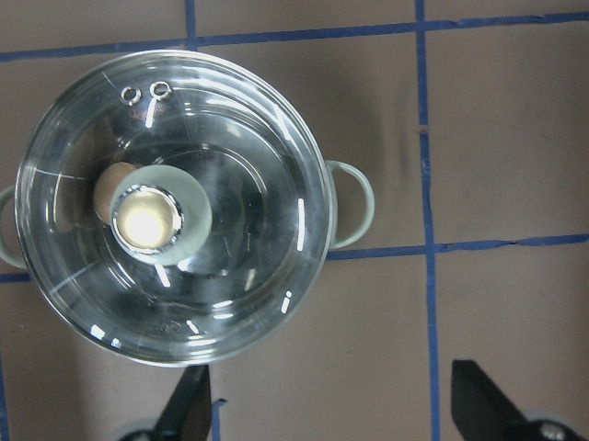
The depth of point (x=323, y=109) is forty-five centimetres.
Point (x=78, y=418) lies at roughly forty-seven centimetres from the camera.
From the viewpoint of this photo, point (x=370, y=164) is forty-six centimetres away.
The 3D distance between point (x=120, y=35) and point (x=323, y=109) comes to twenty-three centimetres.
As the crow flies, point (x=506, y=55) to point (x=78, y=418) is sixty-one centimetres.
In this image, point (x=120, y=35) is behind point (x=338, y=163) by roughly eleven centimetres.
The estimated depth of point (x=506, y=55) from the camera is forty-five centimetres.
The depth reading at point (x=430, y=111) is forty-five centimetres.
